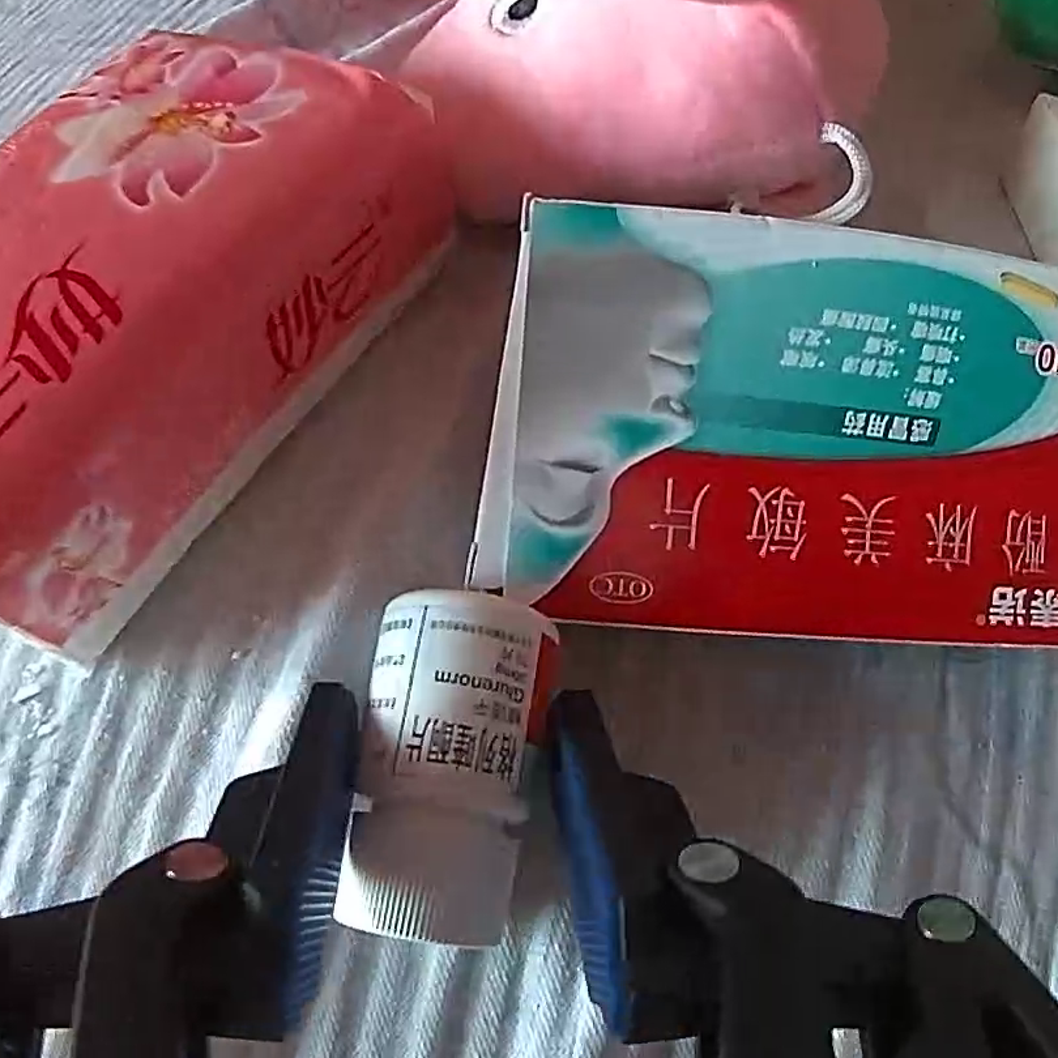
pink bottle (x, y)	No pink bottle in view.
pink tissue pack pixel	[133, 328]
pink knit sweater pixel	Not in this picture.
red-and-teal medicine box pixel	[798, 419]
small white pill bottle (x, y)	[446, 773]
